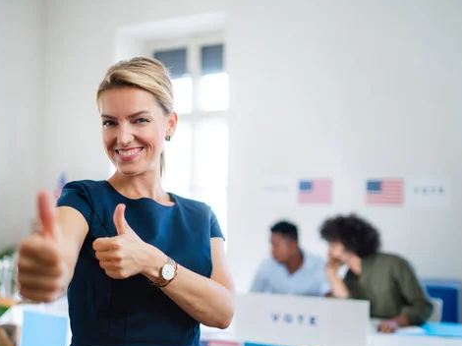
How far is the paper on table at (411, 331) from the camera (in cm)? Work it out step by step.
Opposite edges: (395, 333), (426, 332)
Actual span ≈ 16.8 cm
Apparent span = √((426 - 395)² + (333 - 332)²) = 31 px
Focal length ≈ 510 px
Depth = focal length × actual span / apparent span = 510 × 16.8 / 31 = 276.4 cm
